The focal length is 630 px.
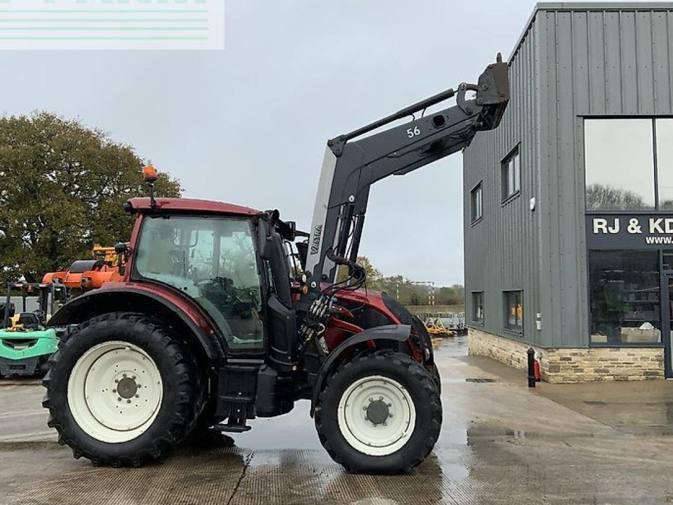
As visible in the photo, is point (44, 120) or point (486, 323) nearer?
point (486, 323)

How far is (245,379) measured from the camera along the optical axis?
5907 mm

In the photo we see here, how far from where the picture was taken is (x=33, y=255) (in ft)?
87.5

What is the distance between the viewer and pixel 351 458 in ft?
18.3

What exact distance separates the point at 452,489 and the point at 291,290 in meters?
2.43

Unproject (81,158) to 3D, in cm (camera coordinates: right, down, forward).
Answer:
(-1136, -419, 2843)

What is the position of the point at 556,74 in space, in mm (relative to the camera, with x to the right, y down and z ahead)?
(4459, -3606, 12630)

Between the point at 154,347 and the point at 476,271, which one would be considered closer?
the point at 154,347

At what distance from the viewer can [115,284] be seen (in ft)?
20.4

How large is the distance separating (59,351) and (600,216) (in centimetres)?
1035

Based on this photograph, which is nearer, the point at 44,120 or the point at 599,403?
the point at 599,403

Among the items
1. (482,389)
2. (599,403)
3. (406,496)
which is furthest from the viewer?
(482,389)

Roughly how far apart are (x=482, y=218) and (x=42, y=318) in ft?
41.8

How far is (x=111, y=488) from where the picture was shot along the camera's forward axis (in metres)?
5.23

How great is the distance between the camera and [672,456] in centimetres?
637

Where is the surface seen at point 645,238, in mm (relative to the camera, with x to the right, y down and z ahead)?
(6202, -276, 12437)

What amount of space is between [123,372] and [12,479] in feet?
4.11

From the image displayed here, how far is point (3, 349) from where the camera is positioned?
1425 centimetres

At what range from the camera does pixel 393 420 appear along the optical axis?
18.6 ft

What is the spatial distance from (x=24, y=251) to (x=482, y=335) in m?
19.1

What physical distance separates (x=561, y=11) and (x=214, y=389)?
1070 centimetres

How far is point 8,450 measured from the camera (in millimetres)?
6759

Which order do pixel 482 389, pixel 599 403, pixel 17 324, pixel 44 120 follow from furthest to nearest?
1. pixel 44 120
2. pixel 17 324
3. pixel 482 389
4. pixel 599 403
